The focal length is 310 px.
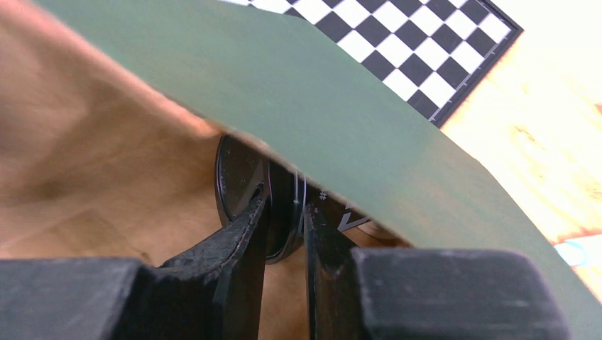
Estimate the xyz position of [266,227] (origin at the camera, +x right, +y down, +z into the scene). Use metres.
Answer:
(-0.015, 0.028, 0.143)

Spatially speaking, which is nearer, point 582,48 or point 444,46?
point 444,46

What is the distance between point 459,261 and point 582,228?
0.477 meters

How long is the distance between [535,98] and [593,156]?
105 millimetres

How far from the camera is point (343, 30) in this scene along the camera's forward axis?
370 mm

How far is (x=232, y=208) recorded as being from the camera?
0.182 meters

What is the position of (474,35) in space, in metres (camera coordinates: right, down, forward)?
(0.236, -0.179, 0.403)

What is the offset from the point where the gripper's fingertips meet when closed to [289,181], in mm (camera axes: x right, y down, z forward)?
(2, -12, -2)

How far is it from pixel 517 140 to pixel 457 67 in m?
0.123

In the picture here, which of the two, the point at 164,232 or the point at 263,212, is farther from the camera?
the point at 164,232

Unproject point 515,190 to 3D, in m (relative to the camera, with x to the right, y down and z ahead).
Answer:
(0.267, 0.027, 0.370)

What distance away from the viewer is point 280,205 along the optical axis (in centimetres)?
14.7

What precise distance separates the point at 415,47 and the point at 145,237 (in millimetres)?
379

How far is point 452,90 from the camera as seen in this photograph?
374 millimetres

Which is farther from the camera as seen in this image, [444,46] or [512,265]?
[444,46]

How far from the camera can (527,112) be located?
15.93 inches

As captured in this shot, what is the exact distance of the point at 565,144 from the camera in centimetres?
40.1

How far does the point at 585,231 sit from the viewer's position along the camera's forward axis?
0.370 metres

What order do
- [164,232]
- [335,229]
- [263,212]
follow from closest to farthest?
[335,229]
[263,212]
[164,232]

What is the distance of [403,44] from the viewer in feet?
1.243

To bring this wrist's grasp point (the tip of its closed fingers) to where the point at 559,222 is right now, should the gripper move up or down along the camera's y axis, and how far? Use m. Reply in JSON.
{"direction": "down", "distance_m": 0.048}

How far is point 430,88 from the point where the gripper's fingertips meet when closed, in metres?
0.299

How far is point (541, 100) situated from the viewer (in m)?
0.414

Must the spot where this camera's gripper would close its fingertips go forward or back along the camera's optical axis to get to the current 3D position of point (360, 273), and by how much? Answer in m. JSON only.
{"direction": "back", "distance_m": 0.116}

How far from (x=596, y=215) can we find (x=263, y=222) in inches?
18.23

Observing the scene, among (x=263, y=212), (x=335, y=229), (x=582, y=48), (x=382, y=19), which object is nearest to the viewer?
(x=335, y=229)

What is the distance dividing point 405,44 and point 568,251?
306 mm
